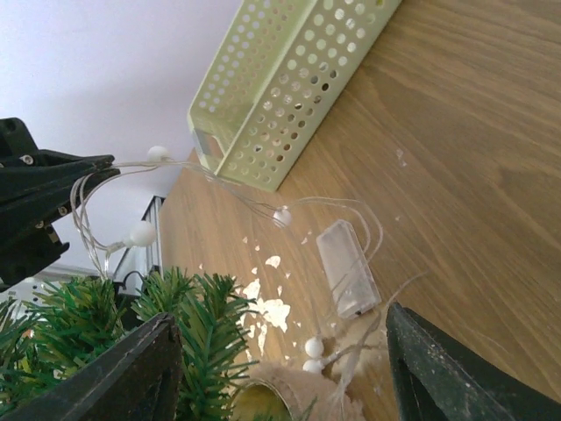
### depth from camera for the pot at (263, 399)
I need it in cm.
23.6 centimeters

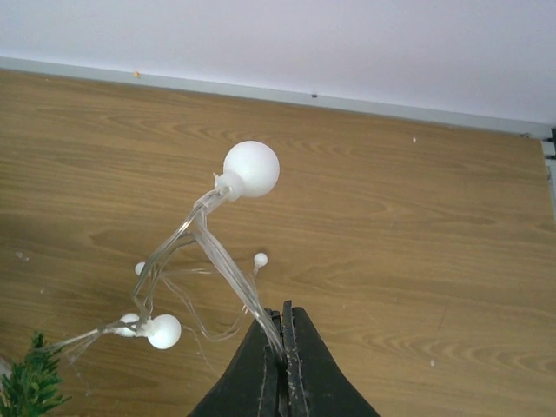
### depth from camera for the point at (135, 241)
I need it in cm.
40.4 centimeters

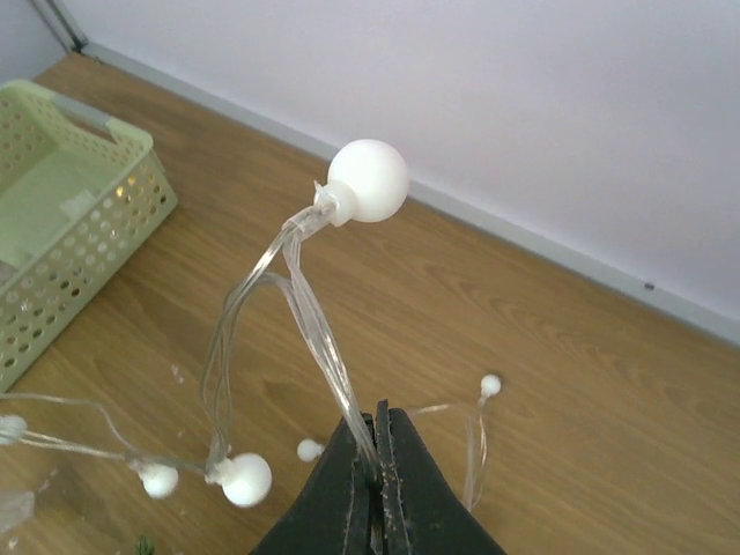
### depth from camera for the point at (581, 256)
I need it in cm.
43.5 centimeters

